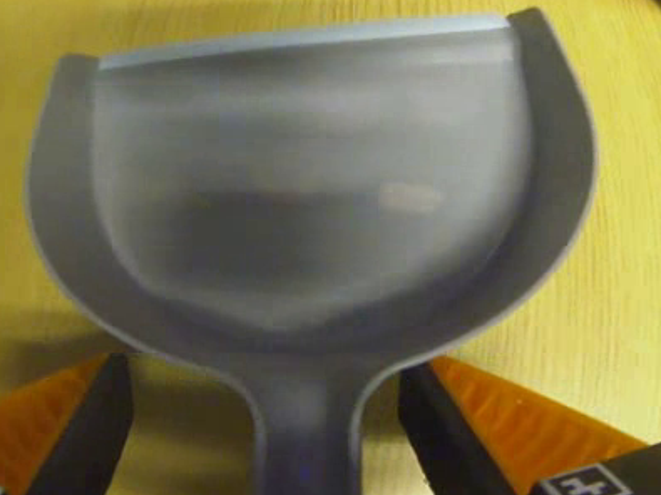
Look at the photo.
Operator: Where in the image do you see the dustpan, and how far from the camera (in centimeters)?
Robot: (313, 193), 17.9 centimeters
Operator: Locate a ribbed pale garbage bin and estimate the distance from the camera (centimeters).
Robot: Not in frame
